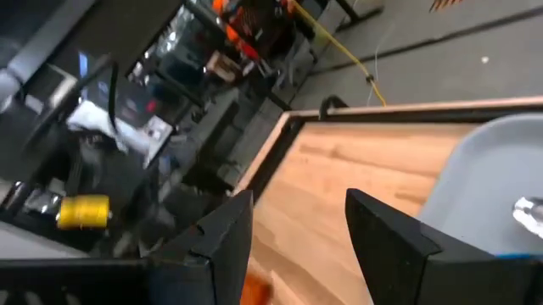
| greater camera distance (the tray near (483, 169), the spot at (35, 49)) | The spot at (35, 49) |
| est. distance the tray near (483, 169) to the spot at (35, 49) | 386.1 centimetres |
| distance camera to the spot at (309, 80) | 338.2 centimetres |
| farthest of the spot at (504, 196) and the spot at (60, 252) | The spot at (60, 252) |
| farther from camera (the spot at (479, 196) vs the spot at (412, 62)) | The spot at (412, 62) |
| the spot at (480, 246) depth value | 31.0 centimetres |
